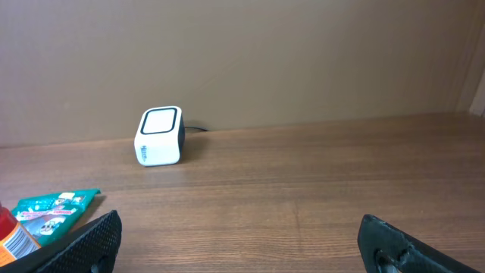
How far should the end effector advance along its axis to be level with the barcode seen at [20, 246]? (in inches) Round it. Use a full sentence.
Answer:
In the pointing direction, the distance still to close between the jaws and the barcode seen at [20, 246] is 3 in.
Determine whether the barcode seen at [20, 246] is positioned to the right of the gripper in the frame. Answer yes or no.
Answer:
No
